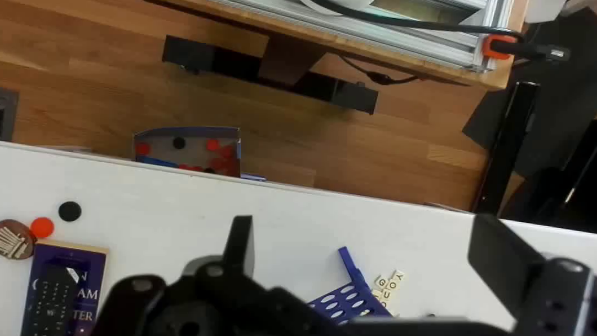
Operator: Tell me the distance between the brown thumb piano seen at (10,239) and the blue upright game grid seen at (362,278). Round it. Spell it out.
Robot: fifty-four centimetres
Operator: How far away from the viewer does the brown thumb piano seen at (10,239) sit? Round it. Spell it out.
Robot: fifty-nine centimetres
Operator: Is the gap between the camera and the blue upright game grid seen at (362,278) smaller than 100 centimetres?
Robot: yes
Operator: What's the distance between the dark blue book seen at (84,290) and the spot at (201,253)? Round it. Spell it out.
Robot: eighteen centimetres
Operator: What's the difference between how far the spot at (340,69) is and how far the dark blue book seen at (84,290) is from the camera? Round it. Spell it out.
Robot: sixty-four centimetres
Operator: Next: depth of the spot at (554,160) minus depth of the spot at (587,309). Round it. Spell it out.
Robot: one hundred thirty-four centimetres
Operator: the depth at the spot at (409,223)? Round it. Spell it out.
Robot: seventy-two centimetres
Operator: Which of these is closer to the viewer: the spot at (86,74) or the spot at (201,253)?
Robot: the spot at (201,253)
